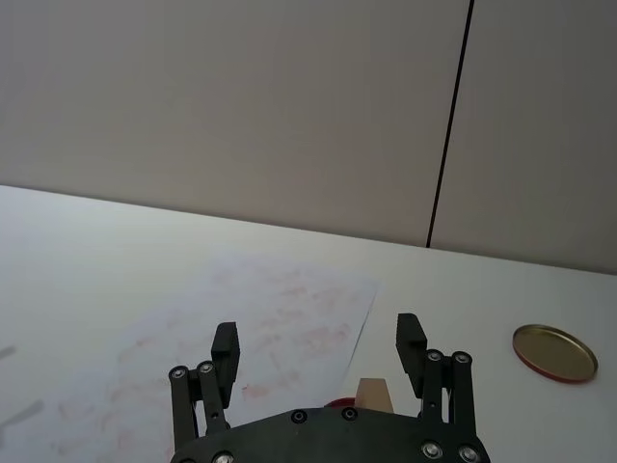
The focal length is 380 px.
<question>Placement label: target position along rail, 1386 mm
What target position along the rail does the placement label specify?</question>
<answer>The label specifies a position of 1386 mm.</answer>
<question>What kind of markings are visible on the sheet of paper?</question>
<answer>Faint reddish smudges</answer>
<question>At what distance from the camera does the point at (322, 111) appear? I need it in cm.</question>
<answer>46.1 centimeters.</answer>
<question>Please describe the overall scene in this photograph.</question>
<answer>A black two-fingered gripper extends over a white surface on which a sheet of paper with faint reddish marks is lying. A tan block is partly visible behind the gripper, and a round, shallow, gold-coloured lid-like object with a reddish rim rests to the right. A plain greyish-beige panel with a thin dark vertical line stands in the background.</answer>
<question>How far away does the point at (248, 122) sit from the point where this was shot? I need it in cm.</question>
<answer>49.4 centimeters.</answer>
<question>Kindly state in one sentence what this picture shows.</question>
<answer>The picture shows a black gripper above a white surface holding a marked sheet of paper, a partly hidden tan block and a round gold-coloured lid-like object.</answer>
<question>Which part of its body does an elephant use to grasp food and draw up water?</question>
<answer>Its trunk</answer>
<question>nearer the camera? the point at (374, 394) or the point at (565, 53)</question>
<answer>The point at (374, 394).</answer>
